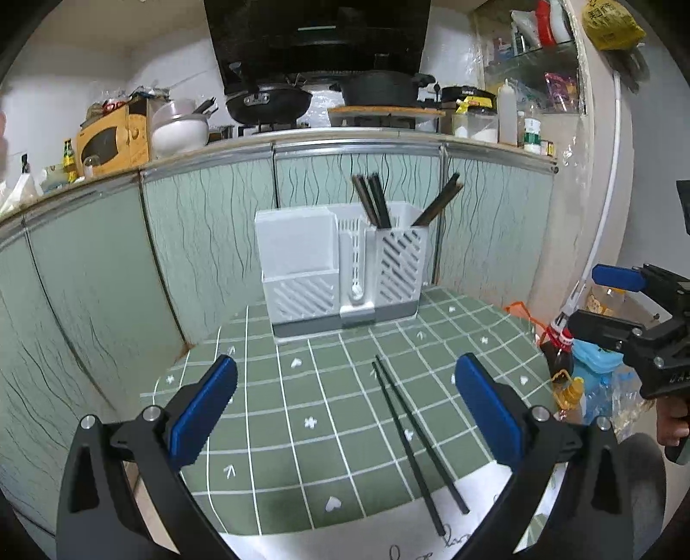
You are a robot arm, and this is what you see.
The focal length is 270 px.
Am I right that the white slotted utensil caddy at 334,271 is wider than 11cm? True or false?
Answer:
true
hey which is further back, the white slotted utensil caddy at 334,271 or the pot at 382,88
Answer:
the pot
